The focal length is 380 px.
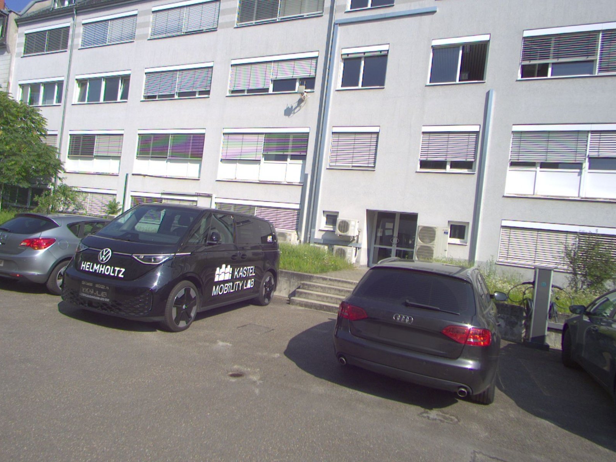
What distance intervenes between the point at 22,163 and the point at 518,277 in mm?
20076

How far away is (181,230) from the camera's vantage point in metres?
7.48

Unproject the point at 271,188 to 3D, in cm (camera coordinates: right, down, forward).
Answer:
(-158, -173, 1618)

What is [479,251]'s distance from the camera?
519 inches

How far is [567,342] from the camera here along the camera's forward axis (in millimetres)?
6156

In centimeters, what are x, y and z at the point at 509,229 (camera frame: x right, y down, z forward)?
(669, -5, 1299)

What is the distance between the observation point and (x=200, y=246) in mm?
5919

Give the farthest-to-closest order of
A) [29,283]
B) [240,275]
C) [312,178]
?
[312,178]
[29,283]
[240,275]

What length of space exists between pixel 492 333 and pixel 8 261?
753 centimetres

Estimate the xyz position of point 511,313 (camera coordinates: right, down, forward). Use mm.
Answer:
(4124, 1614, 7900)

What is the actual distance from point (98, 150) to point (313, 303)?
56.9 ft

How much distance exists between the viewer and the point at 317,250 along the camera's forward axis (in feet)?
39.2

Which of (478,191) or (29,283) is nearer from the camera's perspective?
(29,283)

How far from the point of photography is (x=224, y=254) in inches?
249

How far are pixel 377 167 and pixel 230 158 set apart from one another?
668 cm

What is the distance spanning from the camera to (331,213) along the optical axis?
15.4m

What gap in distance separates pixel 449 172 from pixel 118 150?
1629 cm

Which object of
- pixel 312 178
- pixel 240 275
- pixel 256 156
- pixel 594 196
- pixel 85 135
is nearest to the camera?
pixel 240 275

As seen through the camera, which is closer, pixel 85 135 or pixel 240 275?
pixel 240 275

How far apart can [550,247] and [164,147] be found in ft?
54.3

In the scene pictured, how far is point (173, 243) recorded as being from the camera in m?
5.47

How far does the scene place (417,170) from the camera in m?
14.1

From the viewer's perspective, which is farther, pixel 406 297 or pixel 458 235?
pixel 458 235
